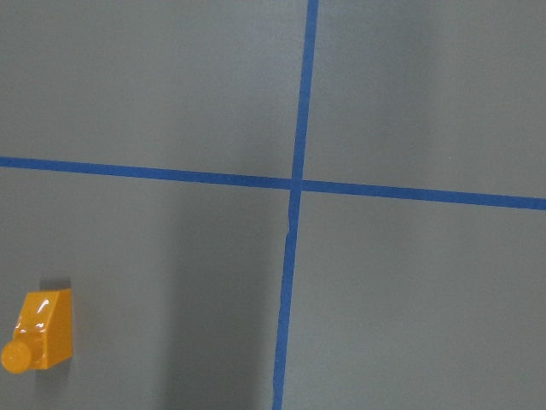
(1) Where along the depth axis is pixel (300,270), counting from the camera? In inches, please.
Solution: Around 14.1 inches.
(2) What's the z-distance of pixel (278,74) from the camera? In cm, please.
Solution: Roughly 36.9 centimeters from the viewpoint.
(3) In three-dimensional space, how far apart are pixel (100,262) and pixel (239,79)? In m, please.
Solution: Approximately 0.217 meters.
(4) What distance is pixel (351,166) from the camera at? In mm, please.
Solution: Estimated at 359 millimeters.
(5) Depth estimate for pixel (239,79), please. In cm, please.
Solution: The depth is 37.2 centimeters.
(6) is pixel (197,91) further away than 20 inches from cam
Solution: Nope.
